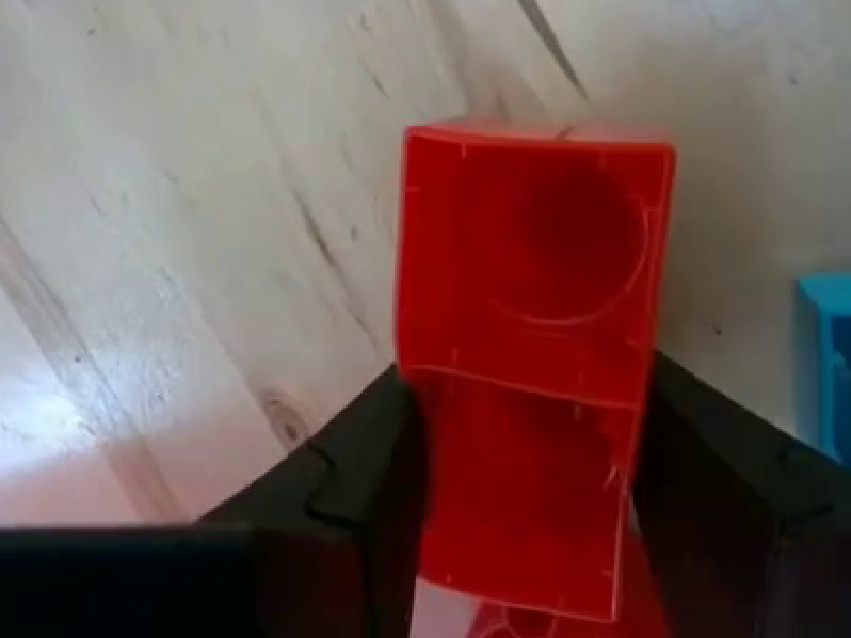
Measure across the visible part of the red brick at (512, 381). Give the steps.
Actual span ≈ 3.0 cm
Edges: (401, 375), (644, 390)
Span in pixels = √((644 - 401)² + (390 - 375)²) = 243 px
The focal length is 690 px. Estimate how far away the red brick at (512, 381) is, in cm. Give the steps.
Distance = focal length × actual span / span in pixels = 690 × 3.0 / 243 = 8.5 cm
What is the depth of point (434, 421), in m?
0.089
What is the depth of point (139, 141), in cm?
13.5
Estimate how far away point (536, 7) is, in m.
0.112
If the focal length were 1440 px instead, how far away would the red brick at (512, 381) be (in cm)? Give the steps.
Distance = focal length × actual span / span in pixels = 1440 × 3.0 / 243 = 17.8 cm
